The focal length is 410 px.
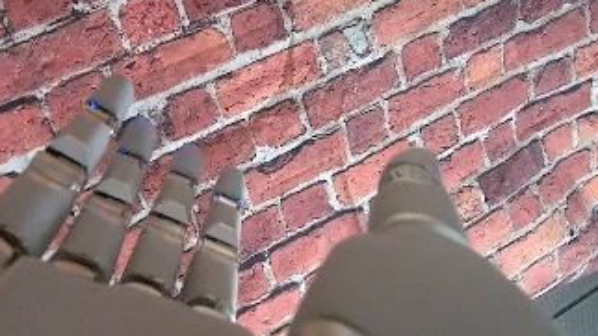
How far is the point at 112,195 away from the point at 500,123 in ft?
3.036

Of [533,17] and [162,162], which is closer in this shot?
[162,162]

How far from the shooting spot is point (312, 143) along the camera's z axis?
27.78 inches

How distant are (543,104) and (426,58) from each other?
1.037 ft

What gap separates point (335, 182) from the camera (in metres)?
0.734

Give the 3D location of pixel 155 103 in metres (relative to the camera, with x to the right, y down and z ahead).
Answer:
(-0.213, -0.089, 0.579)

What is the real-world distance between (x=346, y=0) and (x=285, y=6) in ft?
0.355

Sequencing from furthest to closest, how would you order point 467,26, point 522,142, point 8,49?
1. point 522,142
2. point 467,26
3. point 8,49

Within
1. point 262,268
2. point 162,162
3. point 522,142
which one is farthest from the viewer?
point 522,142

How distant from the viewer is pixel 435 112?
0.832 m

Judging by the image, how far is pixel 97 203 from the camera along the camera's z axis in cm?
10.2

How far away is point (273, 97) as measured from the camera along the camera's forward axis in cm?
66.5

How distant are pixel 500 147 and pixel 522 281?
0.272 m

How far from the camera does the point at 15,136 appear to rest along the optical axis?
487 millimetres

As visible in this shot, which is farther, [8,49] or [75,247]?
[8,49]

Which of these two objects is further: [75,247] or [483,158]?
[483,158]

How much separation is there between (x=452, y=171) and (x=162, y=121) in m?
0.560

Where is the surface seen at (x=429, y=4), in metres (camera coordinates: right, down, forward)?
(0.211, -0.259, 0.796)

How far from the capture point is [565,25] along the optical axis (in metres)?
0.974

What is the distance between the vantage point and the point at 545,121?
0.986 meters

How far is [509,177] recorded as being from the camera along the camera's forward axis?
37.42 inches

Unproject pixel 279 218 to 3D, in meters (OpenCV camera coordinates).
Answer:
(-0.037, 0.077, 0.694)

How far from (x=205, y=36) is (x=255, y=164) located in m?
0.198
